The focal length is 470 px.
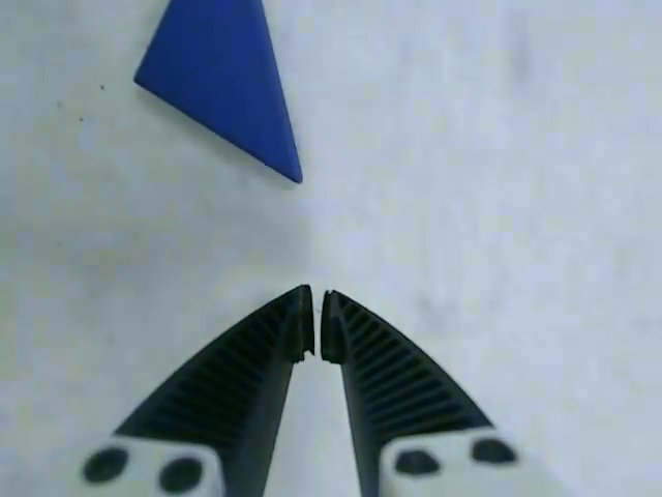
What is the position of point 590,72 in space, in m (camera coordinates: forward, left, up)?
(0.118, -0.062, 0.044)

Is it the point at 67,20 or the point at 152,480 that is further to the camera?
the point at 67,20

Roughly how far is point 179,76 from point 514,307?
4.35 inches

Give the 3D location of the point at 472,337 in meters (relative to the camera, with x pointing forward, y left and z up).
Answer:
(0.140, -0.038, -0.026)

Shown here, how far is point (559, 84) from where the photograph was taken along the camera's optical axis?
119mm

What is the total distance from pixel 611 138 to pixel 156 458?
0.127m

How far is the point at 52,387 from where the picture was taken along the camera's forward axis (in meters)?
0.151

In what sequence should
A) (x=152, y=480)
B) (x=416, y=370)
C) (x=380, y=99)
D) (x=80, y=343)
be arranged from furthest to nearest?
(x=80, y=343) → (x=380, y=99) → (x=416, y=370) → (x=152, y=480)

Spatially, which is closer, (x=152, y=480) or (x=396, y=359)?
(x=152, y=480)

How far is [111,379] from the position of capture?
14.9cm

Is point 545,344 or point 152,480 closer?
point 152,480

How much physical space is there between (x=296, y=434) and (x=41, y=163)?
110 millimetres

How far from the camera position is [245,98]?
0.384ft

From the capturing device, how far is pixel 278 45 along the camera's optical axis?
118mm

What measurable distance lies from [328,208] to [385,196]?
0.053 feet

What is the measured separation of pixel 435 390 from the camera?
93 mm

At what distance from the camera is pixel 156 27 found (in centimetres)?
11.8

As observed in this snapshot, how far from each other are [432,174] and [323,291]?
46 mm

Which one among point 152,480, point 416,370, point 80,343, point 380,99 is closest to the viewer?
point 152,480

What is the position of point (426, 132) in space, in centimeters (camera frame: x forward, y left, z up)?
(12.3, -2.2, 3.1)

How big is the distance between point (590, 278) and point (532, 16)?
72mm

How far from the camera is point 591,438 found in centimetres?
14.9

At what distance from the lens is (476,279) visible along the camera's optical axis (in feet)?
0.442
